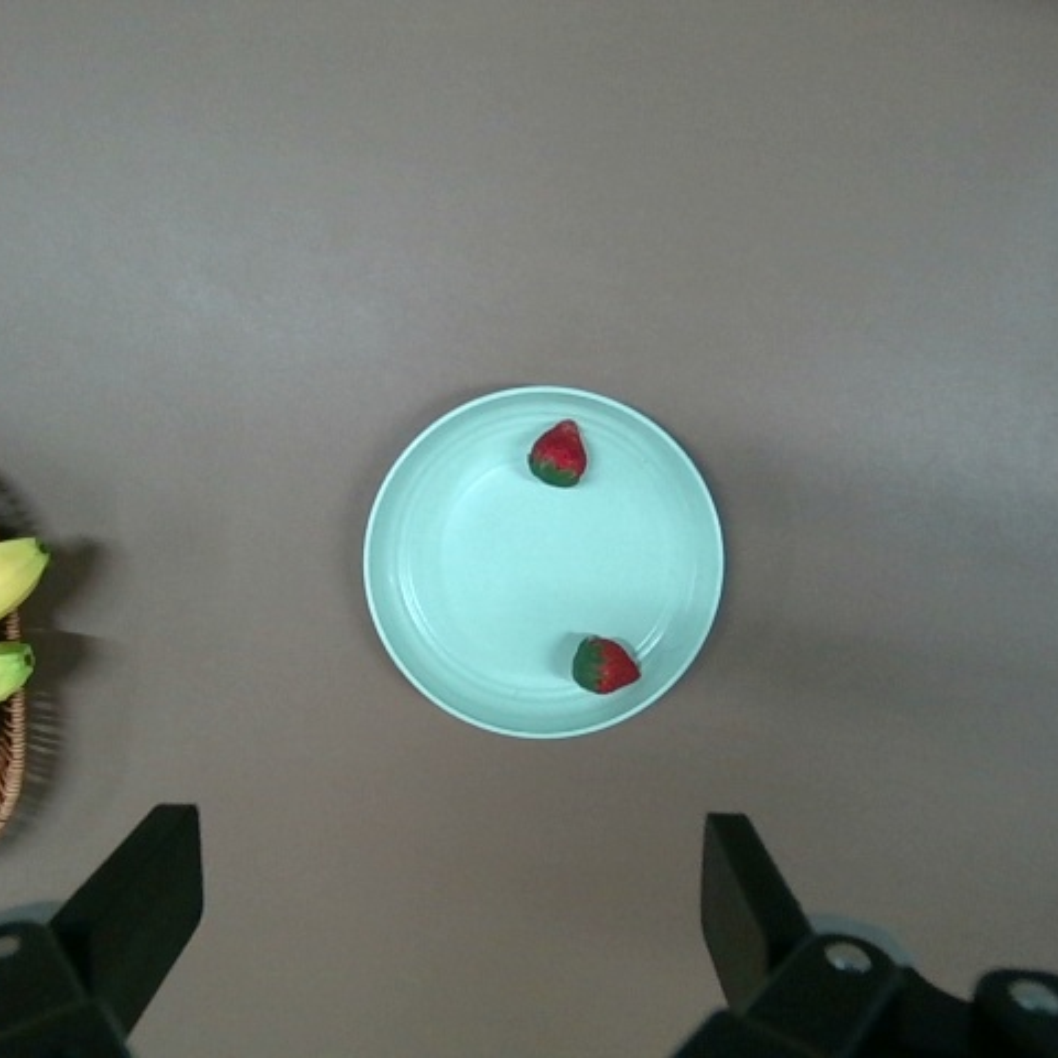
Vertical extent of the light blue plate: 2.0 cm
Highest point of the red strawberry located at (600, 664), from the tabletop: 2.9 cm
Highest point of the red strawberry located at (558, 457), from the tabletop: 3.2 cm
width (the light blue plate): 19.8 cm
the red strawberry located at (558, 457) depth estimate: 45.6 cm
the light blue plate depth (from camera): 49.6 cm
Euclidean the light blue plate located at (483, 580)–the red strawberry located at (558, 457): 8.8 cm
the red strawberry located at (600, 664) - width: 3.3 cm
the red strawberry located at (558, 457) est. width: 3.0 cm
